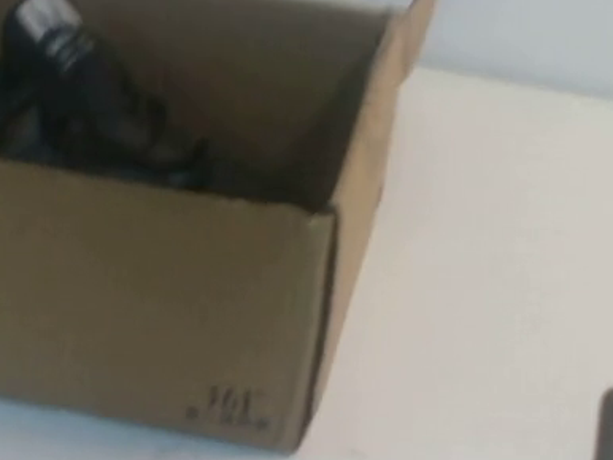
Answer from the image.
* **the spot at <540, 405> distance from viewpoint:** 0.47 metres.
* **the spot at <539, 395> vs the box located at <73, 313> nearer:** The box located at <73, 313>.
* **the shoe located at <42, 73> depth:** 0.51 metres.
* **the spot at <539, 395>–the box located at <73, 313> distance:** 0.23 metres.
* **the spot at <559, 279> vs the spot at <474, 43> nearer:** The spot at <559, 279>.
